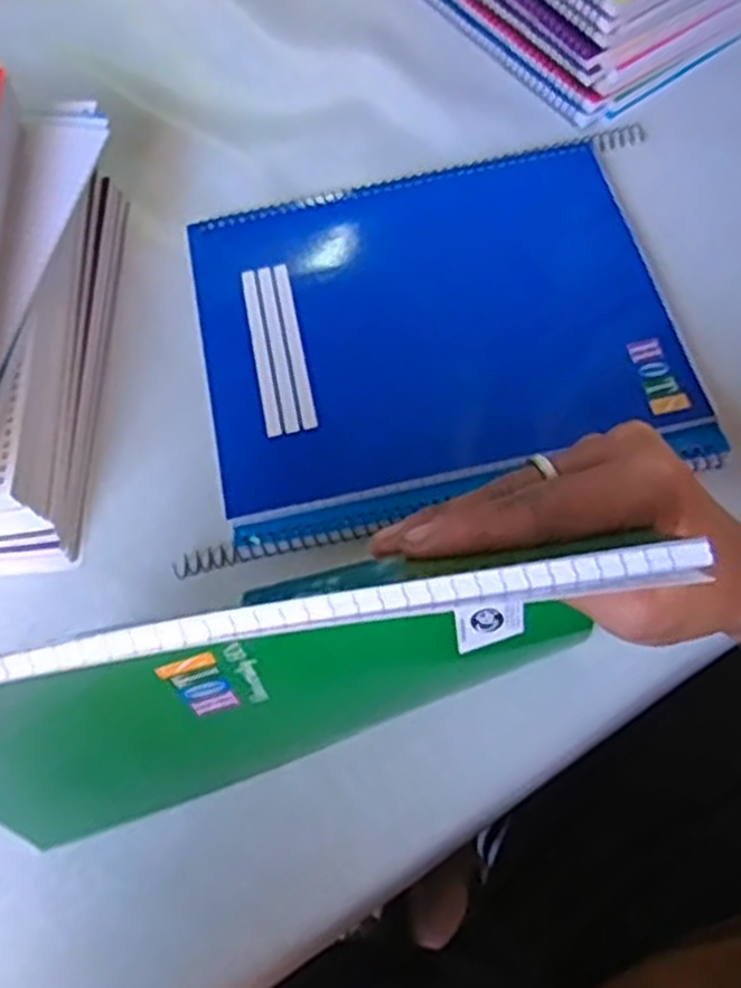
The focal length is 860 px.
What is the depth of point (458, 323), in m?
0.470
